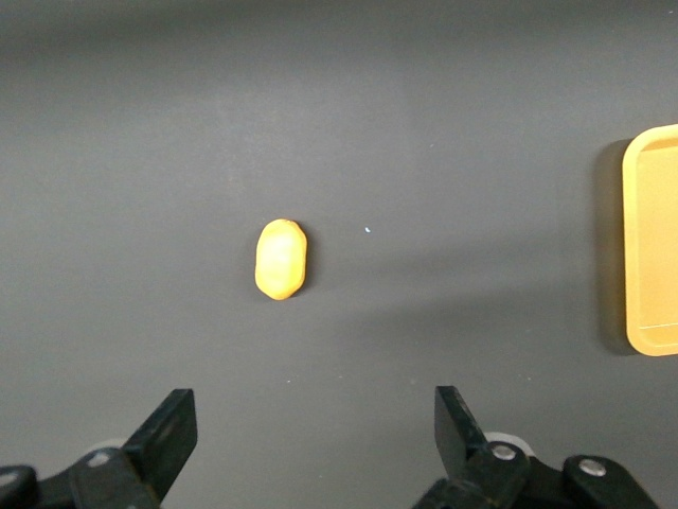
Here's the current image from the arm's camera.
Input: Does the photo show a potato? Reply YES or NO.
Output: YES
